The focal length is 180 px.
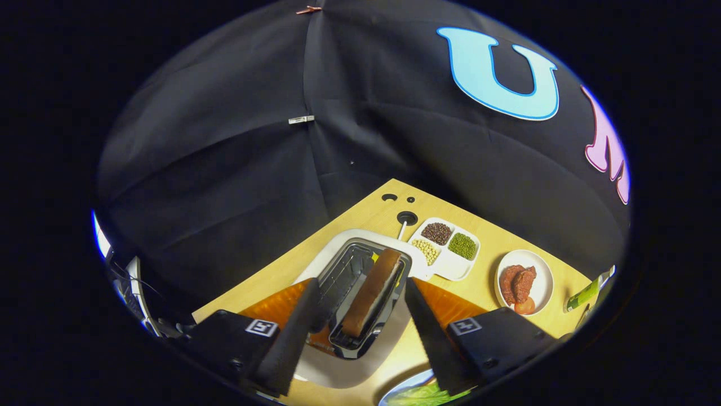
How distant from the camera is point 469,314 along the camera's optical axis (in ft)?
0.248

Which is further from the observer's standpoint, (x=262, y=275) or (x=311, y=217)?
(x=311, y=217)

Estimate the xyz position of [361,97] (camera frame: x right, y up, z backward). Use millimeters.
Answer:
(-16, 461, -545)

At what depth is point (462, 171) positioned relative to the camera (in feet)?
1.605

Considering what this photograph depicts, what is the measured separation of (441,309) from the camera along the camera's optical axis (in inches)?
3.47

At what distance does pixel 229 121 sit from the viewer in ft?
1.385

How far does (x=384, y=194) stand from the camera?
0.582 meters

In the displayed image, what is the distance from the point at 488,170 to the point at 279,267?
0.606 metres

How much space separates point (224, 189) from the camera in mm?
518

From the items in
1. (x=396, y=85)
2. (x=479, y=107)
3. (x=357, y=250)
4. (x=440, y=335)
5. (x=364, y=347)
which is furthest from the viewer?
(x=396, y=85)

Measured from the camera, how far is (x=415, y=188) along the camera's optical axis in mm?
605

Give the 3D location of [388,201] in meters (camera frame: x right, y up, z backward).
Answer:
(0.068, 0.033, -0.552)

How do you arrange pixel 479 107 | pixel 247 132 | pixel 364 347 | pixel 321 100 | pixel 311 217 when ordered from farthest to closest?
pixel 311 217 → pixel 321 100 → pixel 247 132 → pixel 479 107 → pixel 364 347

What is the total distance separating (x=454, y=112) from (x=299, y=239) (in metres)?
0.898

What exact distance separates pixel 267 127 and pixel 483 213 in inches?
32.93

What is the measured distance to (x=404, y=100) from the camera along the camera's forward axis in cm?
45.8

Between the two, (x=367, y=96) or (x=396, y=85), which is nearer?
(x=396, y=85)

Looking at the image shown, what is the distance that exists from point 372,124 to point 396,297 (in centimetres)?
64.1

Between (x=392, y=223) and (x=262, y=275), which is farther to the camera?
(x=392, y=223)

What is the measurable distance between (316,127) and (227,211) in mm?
540

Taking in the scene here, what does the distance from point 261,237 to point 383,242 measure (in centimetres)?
69.7

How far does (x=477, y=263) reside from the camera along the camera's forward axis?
354mm

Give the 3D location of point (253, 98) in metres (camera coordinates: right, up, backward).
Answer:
(-0.402, 0.456, -0.445)
